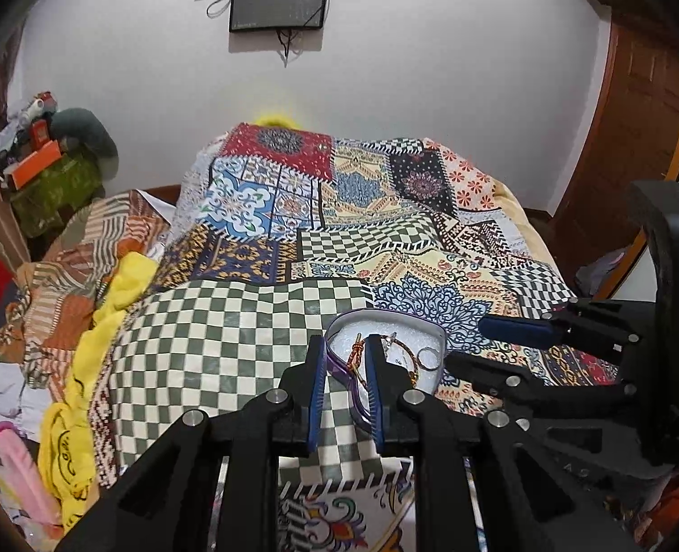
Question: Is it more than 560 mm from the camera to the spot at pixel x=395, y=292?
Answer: nope

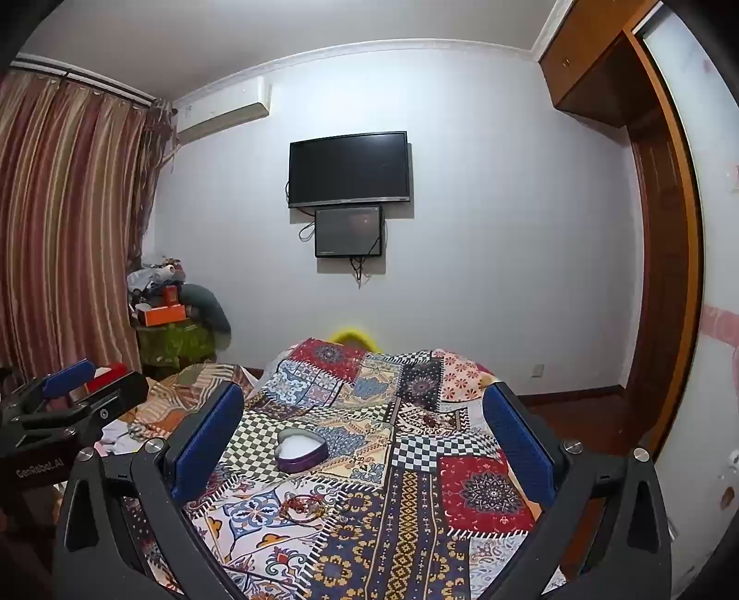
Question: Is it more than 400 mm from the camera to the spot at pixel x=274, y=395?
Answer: yep

